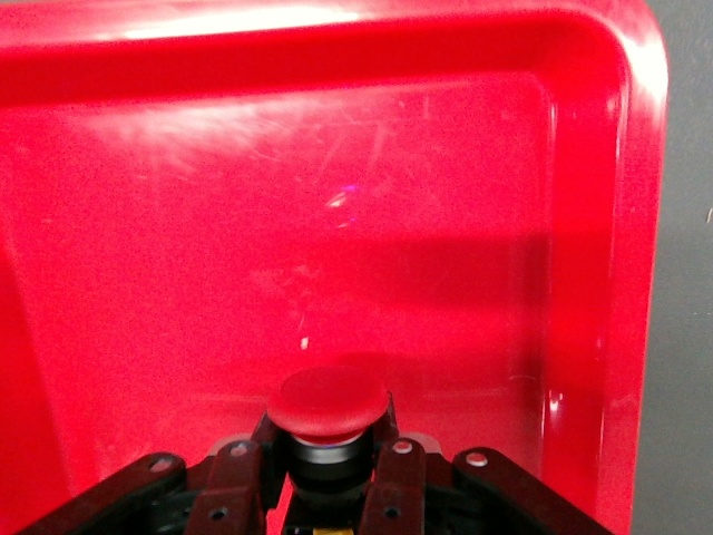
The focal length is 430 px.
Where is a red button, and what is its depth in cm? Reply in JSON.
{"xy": [330, 401], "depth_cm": 13.4}
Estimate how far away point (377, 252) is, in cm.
17.3
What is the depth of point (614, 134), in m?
0.136
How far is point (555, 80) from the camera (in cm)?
14.9
